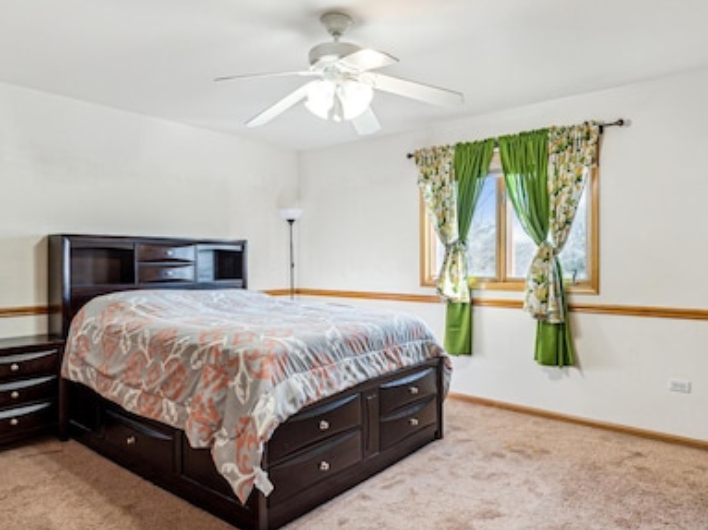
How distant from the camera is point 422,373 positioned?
3389mm

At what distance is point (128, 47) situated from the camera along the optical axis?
10.3 feet

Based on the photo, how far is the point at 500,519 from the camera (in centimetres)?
248

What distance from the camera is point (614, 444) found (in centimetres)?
353

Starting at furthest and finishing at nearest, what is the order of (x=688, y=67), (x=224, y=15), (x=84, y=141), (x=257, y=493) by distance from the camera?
(x=84, y=141), (x=688, y=67), (x=224, y=15), (x=257, y=493)

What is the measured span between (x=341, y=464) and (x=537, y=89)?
2.93 metres

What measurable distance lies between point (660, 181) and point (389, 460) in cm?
263

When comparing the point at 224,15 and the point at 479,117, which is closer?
the point at 224,15

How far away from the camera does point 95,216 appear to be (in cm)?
424

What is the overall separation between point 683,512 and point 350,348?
1.85m

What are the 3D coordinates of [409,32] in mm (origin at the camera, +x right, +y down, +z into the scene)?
(301, -1251, 2901)

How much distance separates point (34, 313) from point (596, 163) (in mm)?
4282

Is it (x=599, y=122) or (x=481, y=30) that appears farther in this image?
(x=599, y=122)

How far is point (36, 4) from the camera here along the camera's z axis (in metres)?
2.62

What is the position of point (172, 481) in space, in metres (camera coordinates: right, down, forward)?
(-0.95, 1.14, 2.72)

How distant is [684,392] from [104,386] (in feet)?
12.4

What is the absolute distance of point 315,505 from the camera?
102 inches

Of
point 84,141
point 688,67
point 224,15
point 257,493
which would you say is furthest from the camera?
point 84,141

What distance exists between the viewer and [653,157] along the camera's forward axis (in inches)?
144

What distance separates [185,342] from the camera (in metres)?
2.73

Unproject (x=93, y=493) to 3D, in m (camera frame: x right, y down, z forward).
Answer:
(-1.39, 1.23, 2.76)

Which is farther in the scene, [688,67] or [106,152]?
[106,152]

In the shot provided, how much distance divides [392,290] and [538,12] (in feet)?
9.57
